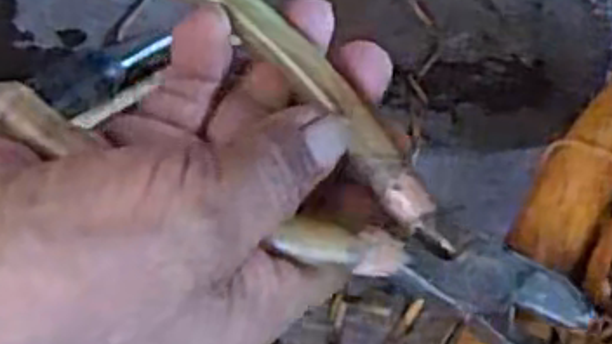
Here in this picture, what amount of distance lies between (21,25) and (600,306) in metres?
0.224

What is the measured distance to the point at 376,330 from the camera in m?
0.326

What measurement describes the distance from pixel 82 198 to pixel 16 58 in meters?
0.152

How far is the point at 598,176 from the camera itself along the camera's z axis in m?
0.309

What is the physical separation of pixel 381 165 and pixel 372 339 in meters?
0.064

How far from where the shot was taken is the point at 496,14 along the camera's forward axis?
394 mm

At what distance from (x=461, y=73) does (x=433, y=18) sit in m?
0.027

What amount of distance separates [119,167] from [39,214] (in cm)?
2.1

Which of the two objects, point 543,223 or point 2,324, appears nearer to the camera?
point 2,324

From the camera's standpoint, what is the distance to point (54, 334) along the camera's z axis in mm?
235

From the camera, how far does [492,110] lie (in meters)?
0.372

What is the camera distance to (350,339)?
32.4cm

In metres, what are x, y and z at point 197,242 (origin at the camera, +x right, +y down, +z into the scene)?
(-0.025, 0.016, 0.242)

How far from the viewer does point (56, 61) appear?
370 millimetres

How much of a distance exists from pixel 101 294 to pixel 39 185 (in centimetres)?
2.8

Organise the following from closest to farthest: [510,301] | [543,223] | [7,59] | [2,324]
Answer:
[2,324] < [510,301] < [543,223] < [7,59]

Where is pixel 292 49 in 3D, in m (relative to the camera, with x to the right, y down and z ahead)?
(-0.004, -0.035, 0.302)

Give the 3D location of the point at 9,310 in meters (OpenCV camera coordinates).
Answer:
(-0.064, 0.030, 0.229)

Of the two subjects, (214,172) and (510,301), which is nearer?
(214,172)

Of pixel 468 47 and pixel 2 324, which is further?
pixel 468 47

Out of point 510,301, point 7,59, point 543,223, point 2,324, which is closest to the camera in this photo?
point 2,324

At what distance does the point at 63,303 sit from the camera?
23.1cm

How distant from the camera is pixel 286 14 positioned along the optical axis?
12.16 inches
